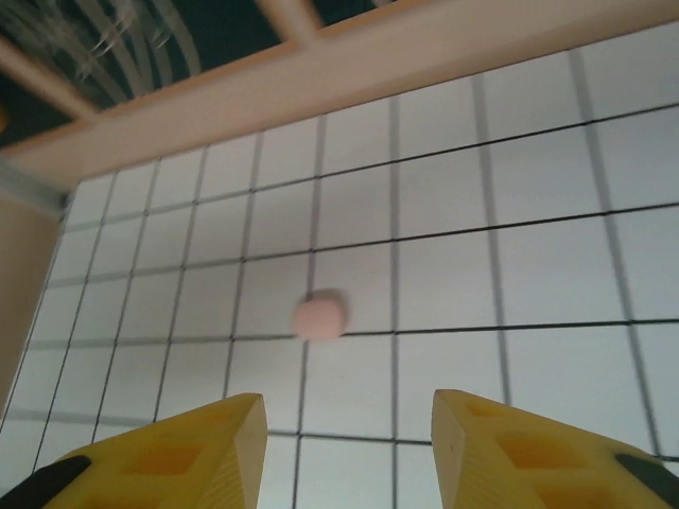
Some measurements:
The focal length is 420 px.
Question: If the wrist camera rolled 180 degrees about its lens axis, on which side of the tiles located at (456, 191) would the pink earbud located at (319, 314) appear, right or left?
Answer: right

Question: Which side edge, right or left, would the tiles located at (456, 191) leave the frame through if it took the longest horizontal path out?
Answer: left

